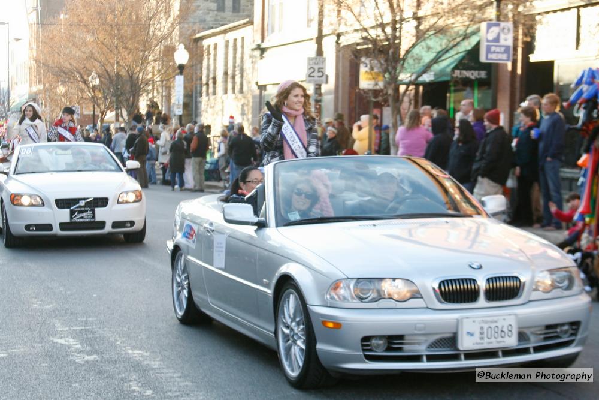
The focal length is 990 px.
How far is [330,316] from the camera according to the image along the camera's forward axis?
5.39 m

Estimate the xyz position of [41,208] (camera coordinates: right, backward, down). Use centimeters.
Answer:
(-338, -1298, 12)

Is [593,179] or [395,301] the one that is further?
[593,179]

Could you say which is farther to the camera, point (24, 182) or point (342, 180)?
point (24, 182)

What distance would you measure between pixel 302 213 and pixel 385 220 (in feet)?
1.79

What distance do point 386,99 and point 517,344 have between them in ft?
78.2

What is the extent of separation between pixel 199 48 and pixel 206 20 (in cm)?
545

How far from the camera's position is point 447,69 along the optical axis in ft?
76.1

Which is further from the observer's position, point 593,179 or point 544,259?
point 593,179

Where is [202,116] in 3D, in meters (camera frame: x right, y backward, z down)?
(-4.98, -50.81, -4.26)

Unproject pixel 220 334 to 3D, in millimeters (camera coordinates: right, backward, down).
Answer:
(-616, -7766, 1049)

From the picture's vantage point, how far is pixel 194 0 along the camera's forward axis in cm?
4672

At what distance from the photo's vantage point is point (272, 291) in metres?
6.10

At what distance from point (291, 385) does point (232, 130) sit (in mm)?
28492

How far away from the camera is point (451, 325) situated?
5258mm

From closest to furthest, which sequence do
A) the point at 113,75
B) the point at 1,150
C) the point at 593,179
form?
the point at 593,179
the point at 1,150
the point at 113,75

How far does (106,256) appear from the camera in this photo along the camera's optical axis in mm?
12594

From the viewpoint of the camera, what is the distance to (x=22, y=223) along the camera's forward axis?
42.6 ft

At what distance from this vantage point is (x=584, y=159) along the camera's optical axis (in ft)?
32.8

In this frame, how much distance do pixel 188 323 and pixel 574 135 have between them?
542 inches

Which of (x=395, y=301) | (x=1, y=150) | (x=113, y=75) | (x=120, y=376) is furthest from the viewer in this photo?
(x=113, y=75)

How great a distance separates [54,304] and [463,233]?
4.51 meters

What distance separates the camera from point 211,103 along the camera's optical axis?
161ft
